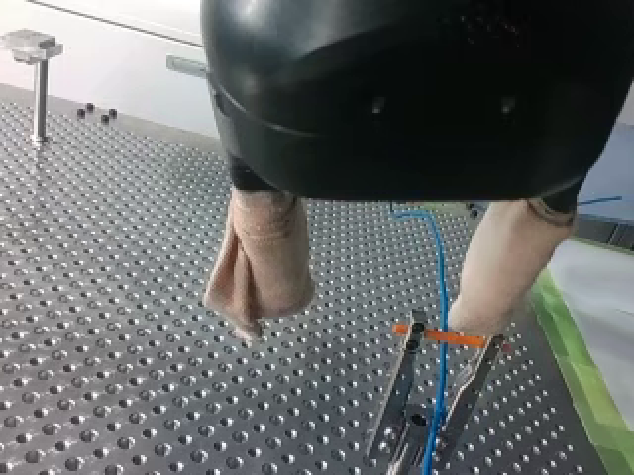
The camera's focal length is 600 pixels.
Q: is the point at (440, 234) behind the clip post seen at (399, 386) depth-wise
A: Yep.
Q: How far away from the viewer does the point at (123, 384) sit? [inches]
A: Estimated at 14.8 inches.
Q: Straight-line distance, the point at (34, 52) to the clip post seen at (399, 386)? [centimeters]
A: Approximately 54.1 centimeters.
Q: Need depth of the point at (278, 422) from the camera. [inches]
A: 15.0 inches.
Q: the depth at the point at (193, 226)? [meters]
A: It's roughly 0.585 meters from the lens.
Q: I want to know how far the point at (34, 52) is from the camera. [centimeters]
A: Somewhere near 59.8 centimeters.
